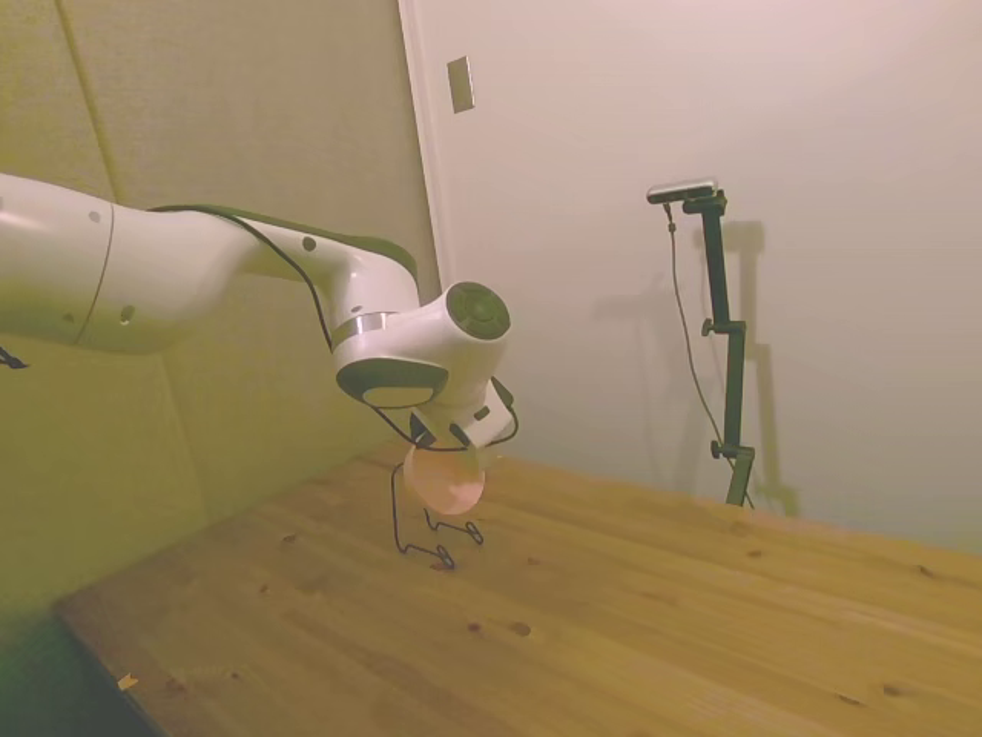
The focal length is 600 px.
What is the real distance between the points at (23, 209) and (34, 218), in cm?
0.8
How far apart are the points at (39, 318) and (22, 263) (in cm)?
3.9
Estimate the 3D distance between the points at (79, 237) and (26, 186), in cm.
4.4
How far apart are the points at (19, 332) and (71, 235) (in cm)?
7.8
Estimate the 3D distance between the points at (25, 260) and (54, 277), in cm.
1.7
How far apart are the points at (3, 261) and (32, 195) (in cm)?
4.8
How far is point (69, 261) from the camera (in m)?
0.389
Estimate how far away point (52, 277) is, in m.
0.386
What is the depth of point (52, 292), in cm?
38.9
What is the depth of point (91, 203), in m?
0.412
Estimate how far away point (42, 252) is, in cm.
38.0
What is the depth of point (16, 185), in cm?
38.5
